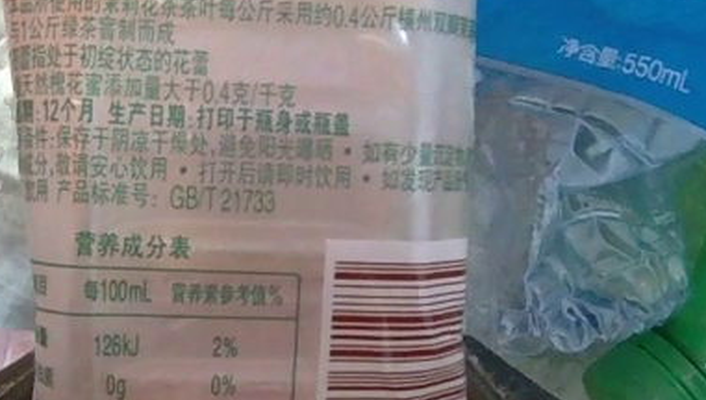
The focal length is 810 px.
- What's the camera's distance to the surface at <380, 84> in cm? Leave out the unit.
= 9.9
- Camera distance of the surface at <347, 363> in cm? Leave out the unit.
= 9.8
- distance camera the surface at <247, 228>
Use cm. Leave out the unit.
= 9.5
